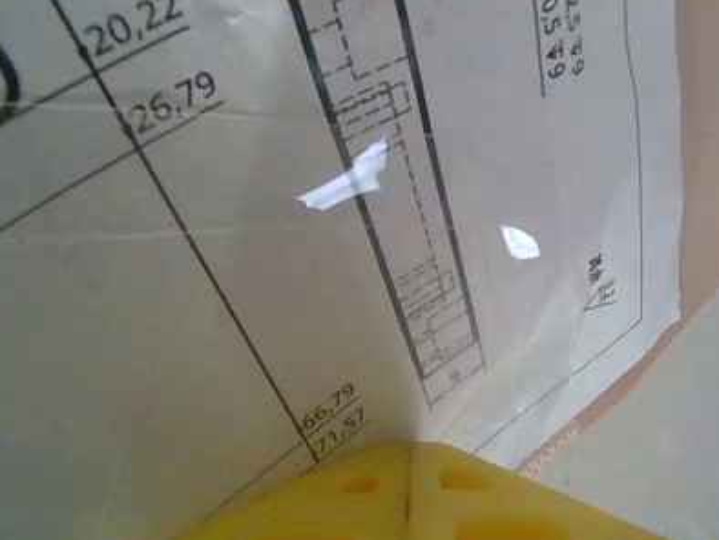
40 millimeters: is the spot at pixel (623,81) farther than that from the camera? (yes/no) yes
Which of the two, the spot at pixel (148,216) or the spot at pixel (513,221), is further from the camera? The spot at pixel (513,221) is the farther one.
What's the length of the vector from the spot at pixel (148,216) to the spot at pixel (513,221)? About 45 millimeters, straight-line.
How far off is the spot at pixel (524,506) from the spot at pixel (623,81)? I get 51 millimeters.
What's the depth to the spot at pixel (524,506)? The spot at pixel (524,506) sits about 75 millimeters away.
